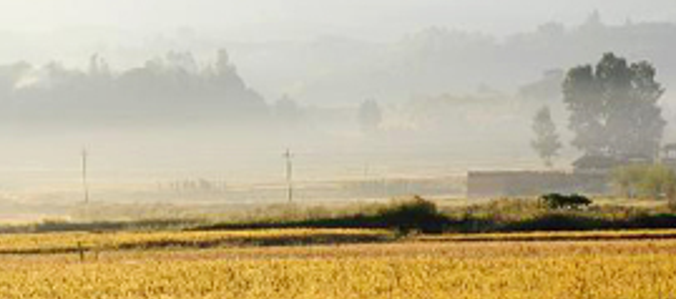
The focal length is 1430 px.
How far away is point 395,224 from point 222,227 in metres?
6.59

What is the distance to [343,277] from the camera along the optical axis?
20770 mm

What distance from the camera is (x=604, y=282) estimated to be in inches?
732

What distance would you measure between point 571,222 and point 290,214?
39.5 feet

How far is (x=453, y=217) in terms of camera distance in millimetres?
55476

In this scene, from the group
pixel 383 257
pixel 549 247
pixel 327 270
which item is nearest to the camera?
pixel 327 270

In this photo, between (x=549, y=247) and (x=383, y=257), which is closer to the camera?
(x=383, y=257)

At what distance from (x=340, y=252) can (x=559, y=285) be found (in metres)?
14.3

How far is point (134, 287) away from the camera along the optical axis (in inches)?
769

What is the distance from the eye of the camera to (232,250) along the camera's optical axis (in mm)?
36435

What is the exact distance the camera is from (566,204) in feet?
197

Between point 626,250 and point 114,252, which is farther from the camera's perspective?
point 114,252

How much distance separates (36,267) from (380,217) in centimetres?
3054

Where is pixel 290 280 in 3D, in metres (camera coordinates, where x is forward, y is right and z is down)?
(20.49, -0.69, 1.88)

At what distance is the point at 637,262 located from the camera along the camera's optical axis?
22.7 m

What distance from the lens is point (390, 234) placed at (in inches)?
1775

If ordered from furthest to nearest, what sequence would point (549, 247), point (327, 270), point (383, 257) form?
point (549, 247) > point (383, 257) > point (327, 270)

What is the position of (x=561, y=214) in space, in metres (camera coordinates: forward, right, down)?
(53.98, 8.34, 2.45)

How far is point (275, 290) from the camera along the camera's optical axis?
1865 centimetres

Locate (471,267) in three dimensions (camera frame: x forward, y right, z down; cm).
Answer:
(2217, 205, 182)

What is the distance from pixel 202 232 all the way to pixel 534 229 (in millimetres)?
12213

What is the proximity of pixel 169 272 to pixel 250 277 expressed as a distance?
83.0 inches
